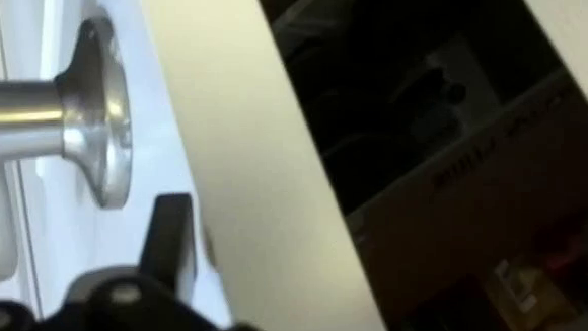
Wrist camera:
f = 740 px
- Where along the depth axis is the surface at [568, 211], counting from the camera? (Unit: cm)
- 61.3 cm.
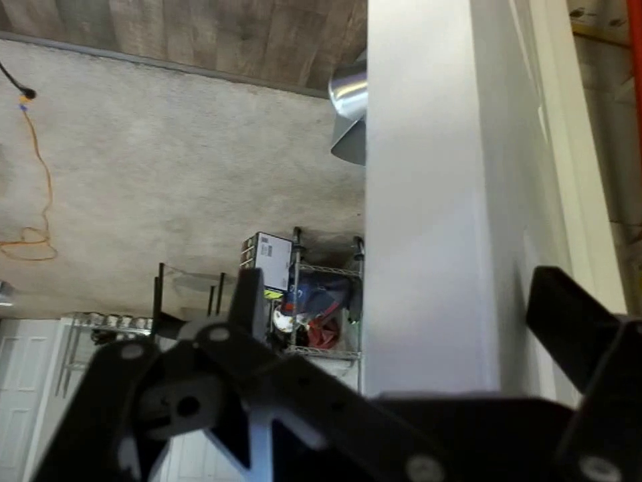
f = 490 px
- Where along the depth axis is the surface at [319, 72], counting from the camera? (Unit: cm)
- 160.6 cm.
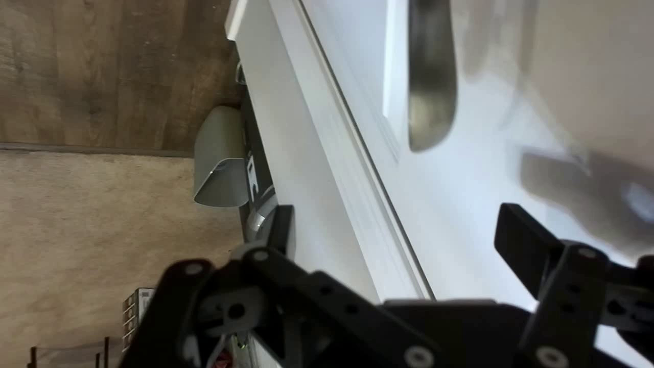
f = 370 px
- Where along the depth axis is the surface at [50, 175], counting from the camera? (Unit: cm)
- 137.0 cm.
